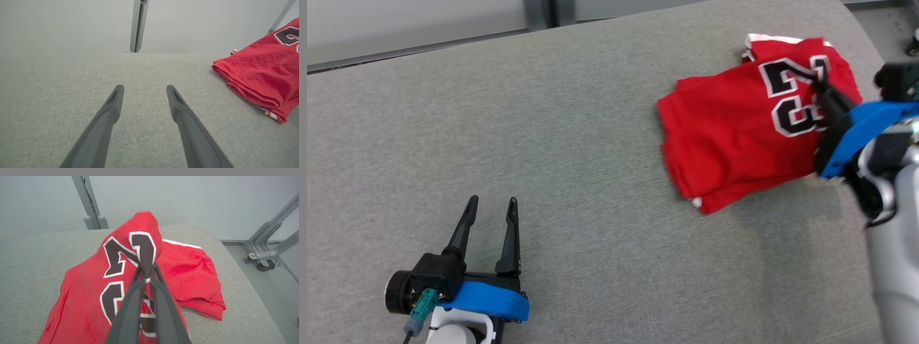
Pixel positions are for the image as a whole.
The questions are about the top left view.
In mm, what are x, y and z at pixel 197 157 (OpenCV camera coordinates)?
(22, 36, 52)

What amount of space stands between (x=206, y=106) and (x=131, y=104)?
12.0cm

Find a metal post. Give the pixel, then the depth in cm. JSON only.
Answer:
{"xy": [138, 25], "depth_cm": 58.0}

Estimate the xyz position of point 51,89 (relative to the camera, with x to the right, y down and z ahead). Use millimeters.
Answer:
(-140, 12, 161)

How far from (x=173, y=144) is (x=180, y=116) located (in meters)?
0.07

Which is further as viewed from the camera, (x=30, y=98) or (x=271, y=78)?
(x=271, y=78)

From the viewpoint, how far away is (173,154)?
0.394 ft

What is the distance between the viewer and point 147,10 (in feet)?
1.75

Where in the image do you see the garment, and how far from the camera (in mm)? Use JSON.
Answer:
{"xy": [259, 72], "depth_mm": 220}

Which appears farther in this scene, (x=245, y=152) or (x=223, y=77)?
(x=223, y=77)

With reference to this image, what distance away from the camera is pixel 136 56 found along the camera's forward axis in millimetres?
298

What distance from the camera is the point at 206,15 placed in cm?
65.1

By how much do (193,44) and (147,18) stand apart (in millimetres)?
359

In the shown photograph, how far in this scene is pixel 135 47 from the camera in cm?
64.1

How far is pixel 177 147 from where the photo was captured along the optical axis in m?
0.13

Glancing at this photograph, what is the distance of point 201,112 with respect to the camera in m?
0.17

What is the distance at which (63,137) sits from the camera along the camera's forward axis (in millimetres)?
114

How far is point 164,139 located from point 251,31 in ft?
3.78

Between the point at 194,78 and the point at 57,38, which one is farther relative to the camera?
the point at 57,38
